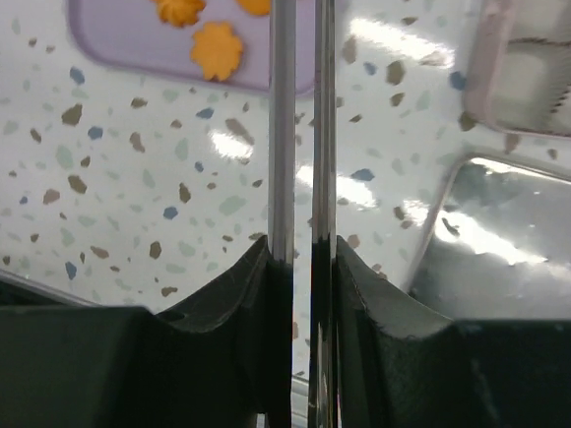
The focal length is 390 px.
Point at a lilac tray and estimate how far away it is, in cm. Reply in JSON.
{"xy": [116, 27], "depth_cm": 32.2}
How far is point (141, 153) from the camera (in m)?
0.357
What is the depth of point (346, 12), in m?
0.301
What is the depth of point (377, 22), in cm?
30.1
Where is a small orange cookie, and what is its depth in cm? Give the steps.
Pixel: (217, 49)
Edges: (201, 28), (232, 72)
Apparent size = √((232 − 201)² + (72 − 28)²) = 54 px
True size ≈ 4.1 cm
Distance = focal length × true size ÷ apparent size = 390 × 4.1 ÷ 54 = 29.6 cm
